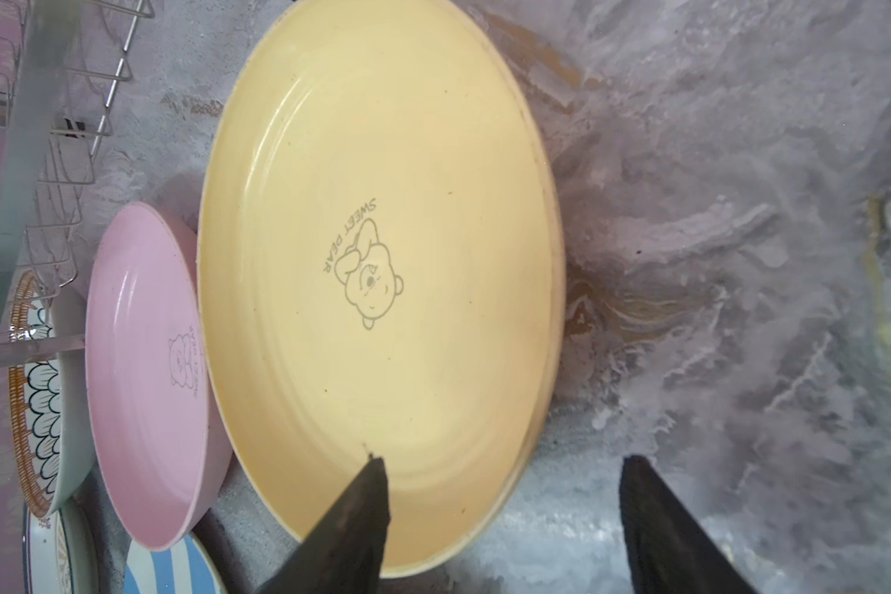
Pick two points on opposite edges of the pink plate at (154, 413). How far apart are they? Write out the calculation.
Actual size ≈ 19.9 cm
Opposite edges: (123, 208), (178, 539)
Apparent size = sqrt((178 - 123)^2 + (539 - 208)^2) = 336 px
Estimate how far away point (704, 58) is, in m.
0.11
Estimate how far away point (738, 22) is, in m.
0.10
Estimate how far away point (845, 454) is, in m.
0.09
